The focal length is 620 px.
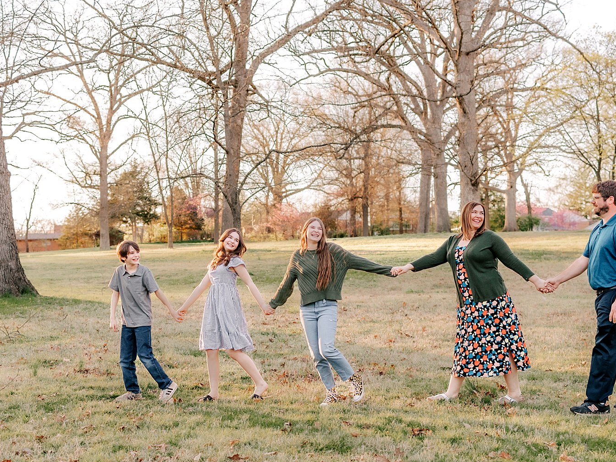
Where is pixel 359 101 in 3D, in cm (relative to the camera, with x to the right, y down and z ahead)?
(141, -358, 1720)

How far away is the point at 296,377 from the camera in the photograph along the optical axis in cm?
742

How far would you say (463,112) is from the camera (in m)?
15.5

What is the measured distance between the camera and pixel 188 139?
46.4 ft

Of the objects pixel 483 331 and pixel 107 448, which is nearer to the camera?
pixel 107 448

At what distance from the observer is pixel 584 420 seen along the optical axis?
5526 mm

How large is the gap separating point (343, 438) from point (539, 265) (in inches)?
660

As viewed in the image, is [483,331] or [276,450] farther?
[483,331]

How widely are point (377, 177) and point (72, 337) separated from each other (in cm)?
3768

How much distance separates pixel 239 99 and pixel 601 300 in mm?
11066

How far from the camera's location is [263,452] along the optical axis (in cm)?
473

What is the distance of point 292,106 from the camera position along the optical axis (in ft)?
57.8

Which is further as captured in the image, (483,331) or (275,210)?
(275,210)

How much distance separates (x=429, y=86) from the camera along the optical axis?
2870 cm

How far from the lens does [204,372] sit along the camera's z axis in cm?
767

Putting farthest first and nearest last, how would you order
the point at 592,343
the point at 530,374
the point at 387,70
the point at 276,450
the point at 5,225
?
the point at 387,70 → the point at 5,225 → the point at 592,343 → the point at 530,374 → the point at 276,450

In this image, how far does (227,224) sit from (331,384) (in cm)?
1210

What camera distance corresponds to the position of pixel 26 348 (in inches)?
358

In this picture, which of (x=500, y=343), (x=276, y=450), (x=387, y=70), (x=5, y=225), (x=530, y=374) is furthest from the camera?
(x=387, y=70)

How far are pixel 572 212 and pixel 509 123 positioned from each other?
109 ft

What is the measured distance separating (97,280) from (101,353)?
511 inches

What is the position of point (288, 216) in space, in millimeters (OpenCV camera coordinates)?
(-1660, -1198, 51041)

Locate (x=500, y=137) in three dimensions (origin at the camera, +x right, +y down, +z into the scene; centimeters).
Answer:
(1016, -493, 3309)
